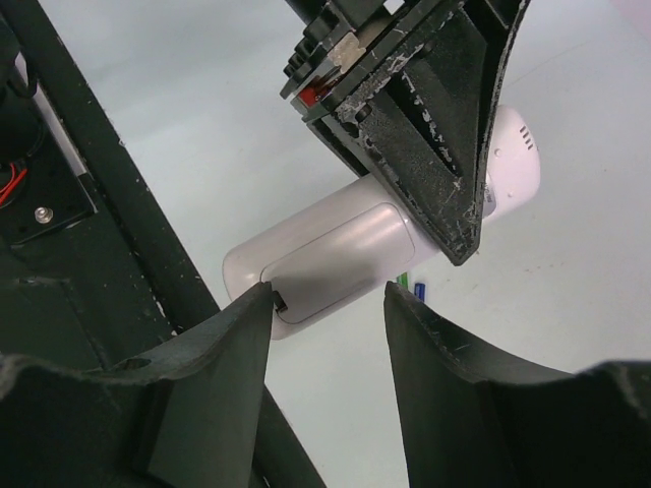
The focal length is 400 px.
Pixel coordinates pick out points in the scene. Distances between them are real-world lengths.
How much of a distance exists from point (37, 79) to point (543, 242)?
550mm

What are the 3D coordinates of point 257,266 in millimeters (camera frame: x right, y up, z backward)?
(-28, -8, -154)

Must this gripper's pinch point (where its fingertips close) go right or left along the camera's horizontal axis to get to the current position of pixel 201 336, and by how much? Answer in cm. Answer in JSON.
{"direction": "left", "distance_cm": 2.9}

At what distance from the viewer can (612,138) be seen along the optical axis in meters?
0.49

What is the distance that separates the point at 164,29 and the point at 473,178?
430 millimetres

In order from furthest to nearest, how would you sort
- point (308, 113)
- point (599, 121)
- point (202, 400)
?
point (599, 121)
point (308, 113)
point (202, 400)

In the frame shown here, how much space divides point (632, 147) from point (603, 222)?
124mm

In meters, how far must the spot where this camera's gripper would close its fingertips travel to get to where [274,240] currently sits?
0.03

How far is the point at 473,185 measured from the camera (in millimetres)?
151

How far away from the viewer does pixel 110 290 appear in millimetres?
340

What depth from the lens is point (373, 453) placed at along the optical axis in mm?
335

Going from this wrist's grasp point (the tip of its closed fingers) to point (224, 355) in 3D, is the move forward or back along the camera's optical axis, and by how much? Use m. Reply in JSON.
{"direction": "back", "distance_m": 0.065}

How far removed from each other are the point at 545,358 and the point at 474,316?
8.1cm

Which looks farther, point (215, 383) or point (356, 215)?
point (356, 215)

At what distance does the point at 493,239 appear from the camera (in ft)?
1.38

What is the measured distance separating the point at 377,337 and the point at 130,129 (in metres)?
0.32

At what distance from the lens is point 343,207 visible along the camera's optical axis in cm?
15.8

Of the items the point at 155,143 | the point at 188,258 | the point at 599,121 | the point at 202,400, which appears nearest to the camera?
the point at 202,400

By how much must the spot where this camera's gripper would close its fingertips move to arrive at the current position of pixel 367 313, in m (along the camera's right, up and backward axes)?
(0.036, -0.046, -0.224)

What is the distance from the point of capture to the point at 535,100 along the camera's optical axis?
493 mm

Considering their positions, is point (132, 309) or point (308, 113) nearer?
point (308, 113)

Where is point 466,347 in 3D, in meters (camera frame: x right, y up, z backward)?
(0.029, -0.022, -0.085)

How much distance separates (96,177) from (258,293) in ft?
1.07

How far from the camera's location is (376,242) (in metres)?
0.15

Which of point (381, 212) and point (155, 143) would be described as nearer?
point (381, 212)

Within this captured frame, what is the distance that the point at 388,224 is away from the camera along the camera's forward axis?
0.15 meters

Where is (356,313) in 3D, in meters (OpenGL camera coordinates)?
(0.025, -0.063, -0.372)
